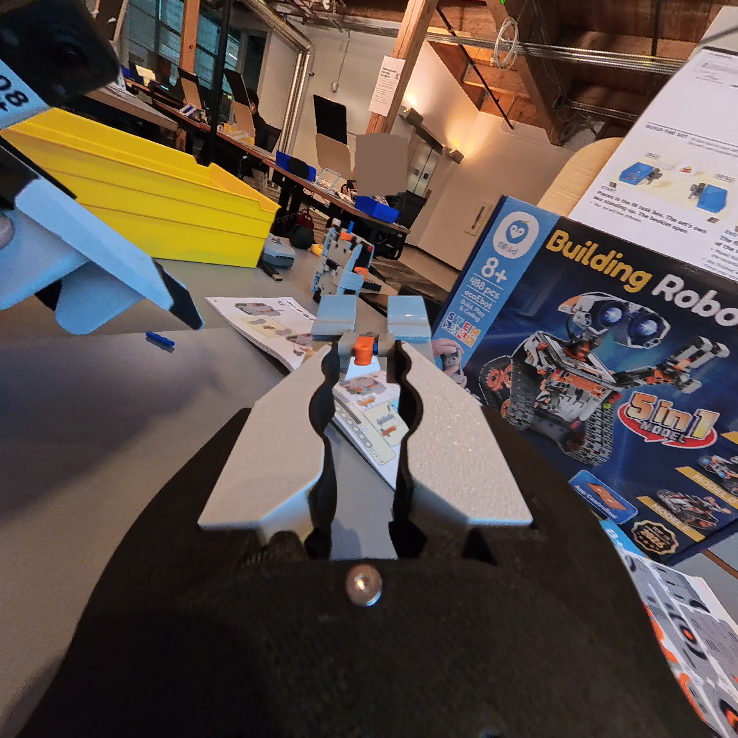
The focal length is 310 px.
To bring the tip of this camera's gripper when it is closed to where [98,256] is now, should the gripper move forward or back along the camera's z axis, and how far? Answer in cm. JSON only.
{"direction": "back", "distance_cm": 2.3}

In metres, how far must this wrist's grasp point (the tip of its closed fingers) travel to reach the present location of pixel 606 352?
0.258

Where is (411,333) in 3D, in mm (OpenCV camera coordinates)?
(22, -18, 160)

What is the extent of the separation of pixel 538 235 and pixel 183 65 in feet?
22.938

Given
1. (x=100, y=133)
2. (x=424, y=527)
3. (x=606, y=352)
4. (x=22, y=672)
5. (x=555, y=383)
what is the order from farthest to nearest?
(x=100, y=133) > (x=555, y=383) > (x=606, y=352) > (x=22, y=672) > (x=424, y=527)

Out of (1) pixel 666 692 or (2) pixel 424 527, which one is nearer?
(1) pixel 666 692

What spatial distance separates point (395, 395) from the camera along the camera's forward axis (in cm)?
33.1

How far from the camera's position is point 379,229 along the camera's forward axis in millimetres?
2328

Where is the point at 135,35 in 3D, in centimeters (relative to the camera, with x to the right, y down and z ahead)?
(-365.0, -522.1, 484.8)

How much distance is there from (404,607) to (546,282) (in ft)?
1.112

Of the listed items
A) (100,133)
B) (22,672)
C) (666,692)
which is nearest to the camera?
(666,692)

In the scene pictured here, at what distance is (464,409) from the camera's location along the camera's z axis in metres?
0.092

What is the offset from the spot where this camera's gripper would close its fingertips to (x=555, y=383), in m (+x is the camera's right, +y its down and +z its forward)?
(0.194, 0.028, 0.166)

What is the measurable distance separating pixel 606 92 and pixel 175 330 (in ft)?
23.326

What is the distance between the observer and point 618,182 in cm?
37.4

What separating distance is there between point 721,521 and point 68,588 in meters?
0.429

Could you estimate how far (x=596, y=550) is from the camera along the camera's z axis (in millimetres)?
58

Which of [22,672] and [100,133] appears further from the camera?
[100,133]

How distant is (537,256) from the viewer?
0.313m

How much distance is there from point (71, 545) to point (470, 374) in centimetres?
36.2

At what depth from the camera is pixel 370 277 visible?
753 millimetres

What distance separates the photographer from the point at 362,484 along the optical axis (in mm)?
227

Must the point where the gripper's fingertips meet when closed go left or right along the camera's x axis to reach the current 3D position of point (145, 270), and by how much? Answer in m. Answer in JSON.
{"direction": "left", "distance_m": 0.098}

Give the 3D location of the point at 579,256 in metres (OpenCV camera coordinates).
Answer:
(0.197, -0.105, 0.290)

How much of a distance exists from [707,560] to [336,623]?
47.6cm

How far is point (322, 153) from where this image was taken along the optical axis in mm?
2358

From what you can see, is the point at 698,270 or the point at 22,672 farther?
the point at 698,270
